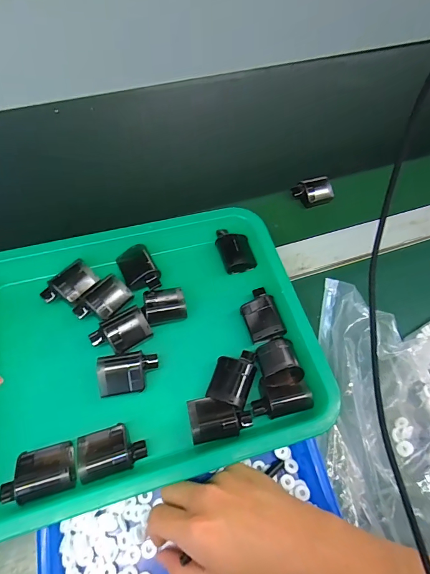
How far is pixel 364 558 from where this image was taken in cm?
26.5

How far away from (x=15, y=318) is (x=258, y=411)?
26.4 cm

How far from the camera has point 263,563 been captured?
0.255 meters

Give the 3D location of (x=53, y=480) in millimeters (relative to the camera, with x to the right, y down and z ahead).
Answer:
(-128, 153, 285)

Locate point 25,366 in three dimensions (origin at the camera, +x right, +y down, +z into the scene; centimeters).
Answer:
(-19.0, 7.9, 35.8)

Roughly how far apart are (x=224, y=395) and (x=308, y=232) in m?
0.289

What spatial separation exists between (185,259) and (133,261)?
0.062m

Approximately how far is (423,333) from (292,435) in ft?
0.713

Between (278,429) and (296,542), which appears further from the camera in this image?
(278,429)

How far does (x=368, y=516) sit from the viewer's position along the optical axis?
32.8 centimetres

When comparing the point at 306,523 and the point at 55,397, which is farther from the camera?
the point at 55,397

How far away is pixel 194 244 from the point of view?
1.411ft

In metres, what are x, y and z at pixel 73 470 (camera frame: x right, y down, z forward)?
(-0.115, 0.149, 0.292)

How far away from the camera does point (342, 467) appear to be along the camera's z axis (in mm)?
349

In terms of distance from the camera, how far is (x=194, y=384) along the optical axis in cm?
35.4

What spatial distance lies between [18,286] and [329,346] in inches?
13.03

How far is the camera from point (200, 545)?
0.255m

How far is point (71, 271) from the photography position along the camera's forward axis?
38.0 centimetres

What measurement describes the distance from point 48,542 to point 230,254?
315 millimetres

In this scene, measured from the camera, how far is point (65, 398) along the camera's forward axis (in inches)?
13.74

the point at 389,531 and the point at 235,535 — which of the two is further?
the point at 389,531
